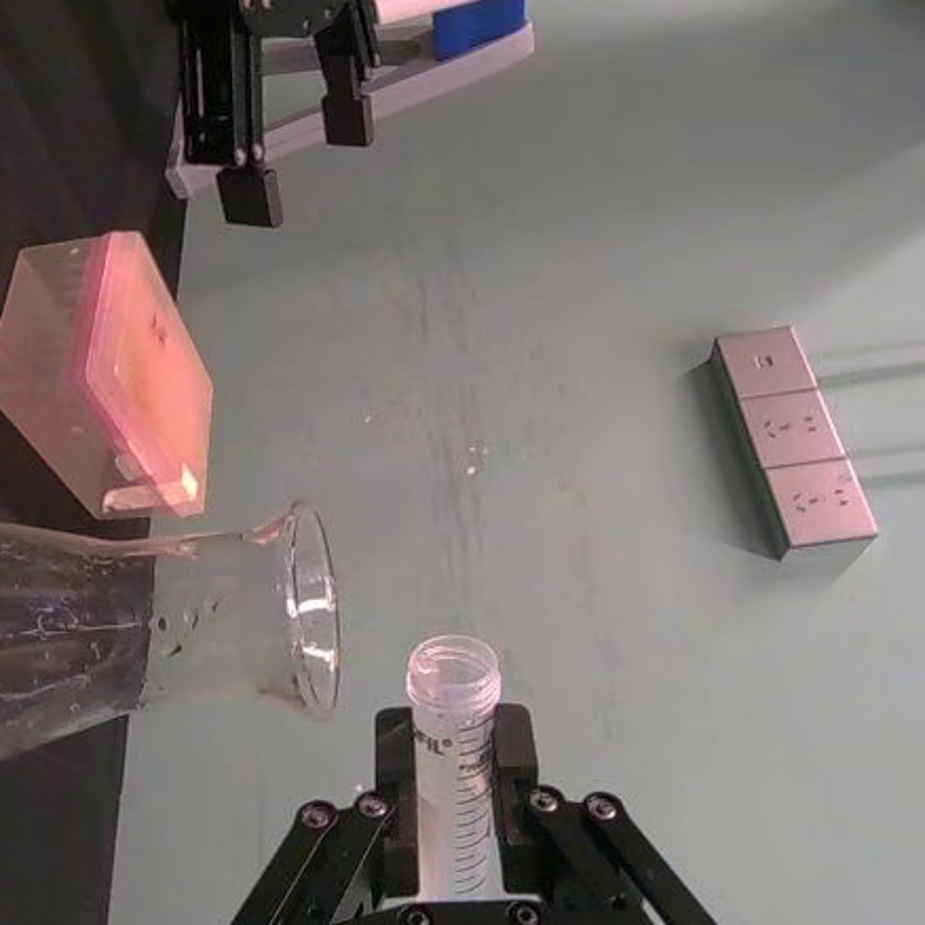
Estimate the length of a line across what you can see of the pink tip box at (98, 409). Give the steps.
Physical size ≈ 13.1 cm
Edges: (91, 240), (104, 518)
Apparent size = √((104 − 91)² + (518 − 240)²) = 278 px
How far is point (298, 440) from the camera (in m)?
0.924
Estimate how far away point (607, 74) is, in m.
1.193
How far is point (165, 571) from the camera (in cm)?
15.9
